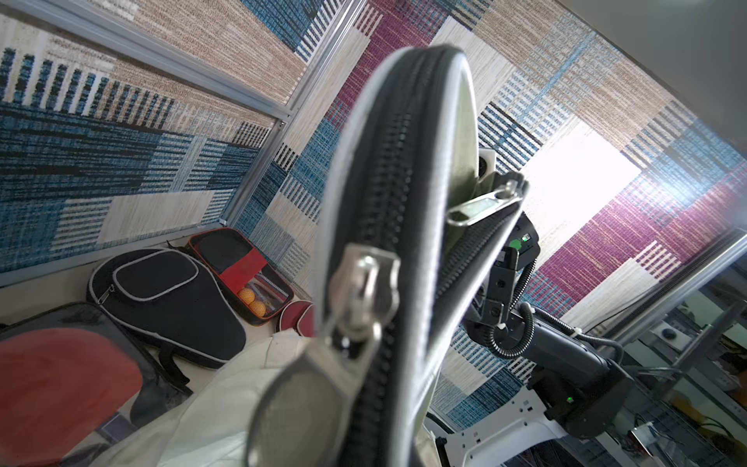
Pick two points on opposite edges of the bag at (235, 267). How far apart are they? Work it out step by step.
Physical span ≈ 27.9 cm
Opposite edges: (204, 232), (276, 314)
Apparent span = √((276 - 204)² + (314 - 232)²) = 109 px
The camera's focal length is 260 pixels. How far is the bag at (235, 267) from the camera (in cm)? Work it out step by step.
Distance = focal length × physical span / apparent span = 260 × 27.9 / 109 = 66.6 cm
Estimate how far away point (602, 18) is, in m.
0.54
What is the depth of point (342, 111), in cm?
73.0
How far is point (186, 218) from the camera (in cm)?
69.8
